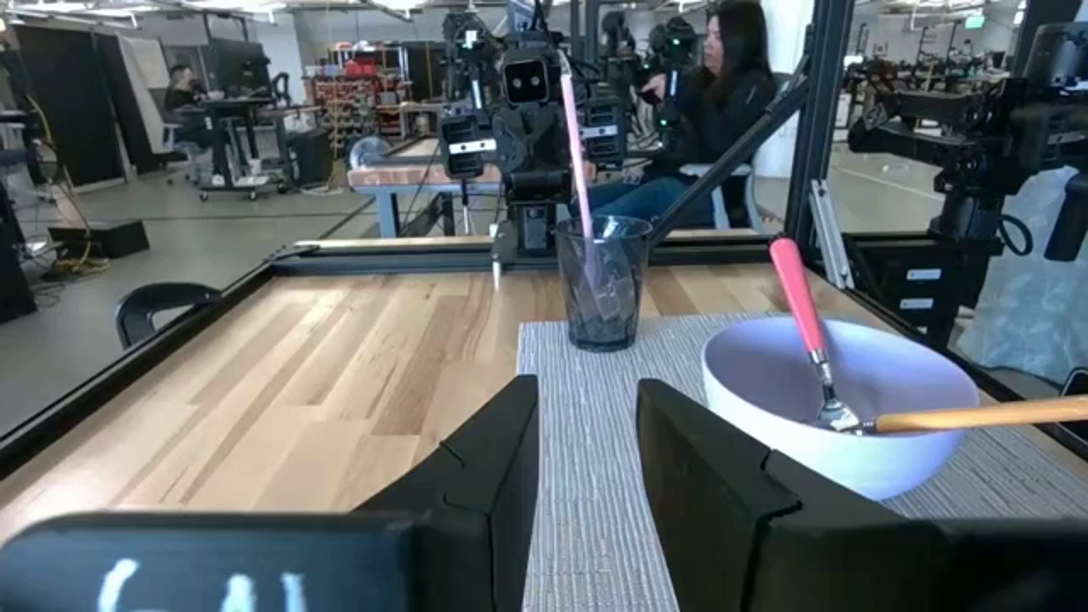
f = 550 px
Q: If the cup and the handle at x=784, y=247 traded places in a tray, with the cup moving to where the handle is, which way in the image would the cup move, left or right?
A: right
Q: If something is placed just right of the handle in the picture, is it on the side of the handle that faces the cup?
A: no
